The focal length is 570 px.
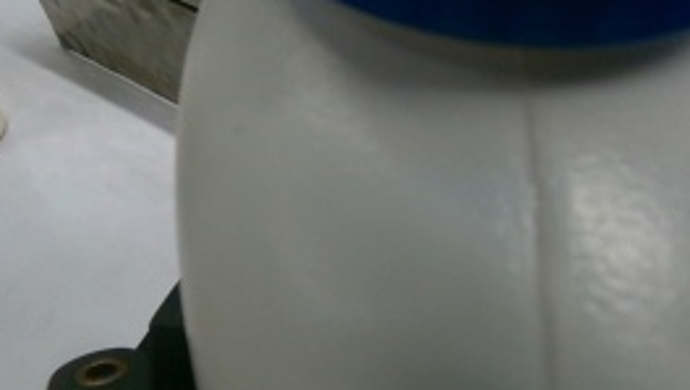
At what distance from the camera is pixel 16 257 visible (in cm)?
27.6

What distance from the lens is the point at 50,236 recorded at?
28.5 centimetres

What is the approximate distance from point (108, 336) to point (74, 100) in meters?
0.169

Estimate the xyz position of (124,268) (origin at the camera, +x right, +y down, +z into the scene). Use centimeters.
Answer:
(-10.4, 3.5, 27.1)

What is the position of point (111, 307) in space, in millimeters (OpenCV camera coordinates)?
(-105, 51, 257)

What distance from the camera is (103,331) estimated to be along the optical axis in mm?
249

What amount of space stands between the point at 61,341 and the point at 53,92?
17.8cm

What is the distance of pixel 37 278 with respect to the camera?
26.8 centimetres

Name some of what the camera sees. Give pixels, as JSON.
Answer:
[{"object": "bottle", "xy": [497, 270]}]

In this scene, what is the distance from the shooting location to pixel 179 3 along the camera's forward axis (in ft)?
0.914

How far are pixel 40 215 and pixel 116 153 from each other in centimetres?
5.2

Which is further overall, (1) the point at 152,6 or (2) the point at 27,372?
(1) the point at 152,6

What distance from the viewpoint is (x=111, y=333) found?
24.8 cm

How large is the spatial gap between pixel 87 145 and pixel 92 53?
0.077m

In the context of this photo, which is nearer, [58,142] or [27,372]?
[27,372]

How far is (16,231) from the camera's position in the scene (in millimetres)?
287

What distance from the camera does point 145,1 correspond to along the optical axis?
0.293 metres

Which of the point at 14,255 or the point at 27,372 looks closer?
the point at 27,372
